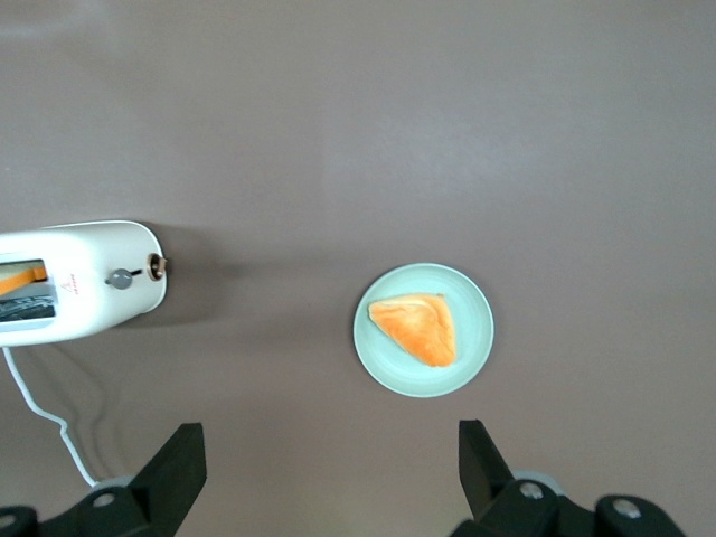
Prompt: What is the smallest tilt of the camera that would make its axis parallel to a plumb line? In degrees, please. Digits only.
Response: 10

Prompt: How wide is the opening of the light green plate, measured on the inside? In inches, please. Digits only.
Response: 7.3

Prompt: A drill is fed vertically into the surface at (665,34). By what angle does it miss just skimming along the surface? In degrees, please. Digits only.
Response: 90

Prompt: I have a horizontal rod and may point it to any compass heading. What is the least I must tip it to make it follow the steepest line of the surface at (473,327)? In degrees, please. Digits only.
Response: 5

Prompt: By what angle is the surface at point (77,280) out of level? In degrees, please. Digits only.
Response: 5

